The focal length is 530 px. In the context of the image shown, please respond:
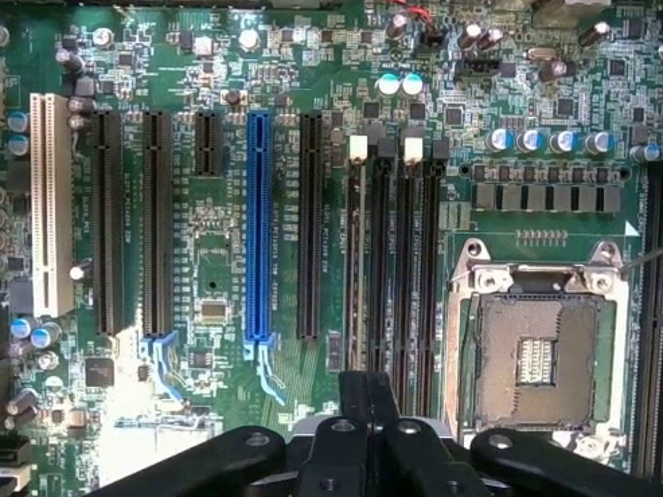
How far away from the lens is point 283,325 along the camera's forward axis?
0.723 ft

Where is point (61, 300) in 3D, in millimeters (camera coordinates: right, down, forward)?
(-105, 20, 204)

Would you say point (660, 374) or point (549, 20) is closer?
point (549, 20)

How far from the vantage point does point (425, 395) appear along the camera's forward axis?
222mm

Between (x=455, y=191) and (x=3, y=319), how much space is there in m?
0.19

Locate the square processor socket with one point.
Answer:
(537, 349)

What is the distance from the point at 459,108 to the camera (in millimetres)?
212

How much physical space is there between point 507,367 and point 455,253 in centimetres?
5.3

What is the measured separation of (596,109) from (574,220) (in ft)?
0.15

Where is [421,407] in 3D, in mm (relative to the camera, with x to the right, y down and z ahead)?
(37, 66, 222)

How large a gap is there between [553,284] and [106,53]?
8.04 inches

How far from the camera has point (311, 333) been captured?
216 millimetres

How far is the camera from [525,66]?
0.21m

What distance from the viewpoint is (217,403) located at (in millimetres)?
223

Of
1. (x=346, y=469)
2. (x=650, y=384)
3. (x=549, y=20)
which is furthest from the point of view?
(x=650, y=384)

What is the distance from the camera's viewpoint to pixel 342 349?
0.22 meters

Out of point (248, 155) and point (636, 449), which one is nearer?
point (248, 155)

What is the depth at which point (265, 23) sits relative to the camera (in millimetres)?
207
